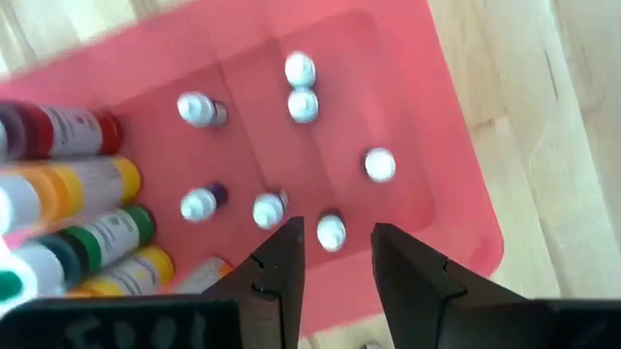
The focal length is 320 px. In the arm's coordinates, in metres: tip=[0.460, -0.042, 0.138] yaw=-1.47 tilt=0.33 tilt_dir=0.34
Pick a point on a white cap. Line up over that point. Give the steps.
White cap: at (20, 204)
Spot straight below the gripper: (341, 199)
Gap right in the image ≈ -0.146 m
Gap up in the image ≈ 0.007 m
Image right, in the arm's axes = (cos(yaw), sin(yaw)) = (cos(-1.47), sin(-1.47)) = (0.101, -0.995)
Image up, in the arm's axes = (-sin(yaw), cos(yaw)) = (0.995, 0.101)
Move = gap right × image right + gap up × image up = -0.146 × (0.101, -0.995) + 0.007 × (0.995, 0.101) = (-0.008, 0.146) m
Target = tip + move = (0.460, -0.042) + (-0.008, 0.146) = (0.452, 0.104) m
Distance to move = √((-0.008)² + 0.146²) = 0.146 m
Lined up already (within 0.02 m)? 0.146 ≥ 0.02, so no
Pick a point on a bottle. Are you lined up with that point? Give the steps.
Bottle: at (44, 131)
Spot straight below the gripper: (341, 199)
Gap right in the image ≈ -0.155 m
Gap up in the image ≈ 0.043 m
Image right, in the arm's axes = (cos(yaw), sin(yaw)) = (cos(-1.47), sin(-1.47)) = (0.101, -0.995)
Image up, in the arm's axes = (-sin(yaw), cos(yaw)) = (0.995, 0.101)
Move = gap right × image right + gap up × image up = -0.155 × (0.101, -0.995) + 0.043 × (0.995, 0.101) = (0.027, 0.159) m
Target = tip + move = (0.460, -0.042) + (0.027, 0.159) = (0.487, 0.117) m
Distance to move = √(0.027² + 0.159²) = 0.161 m
Lined up (within 0.02 m)? 0.161 ≥ 0.02, so no
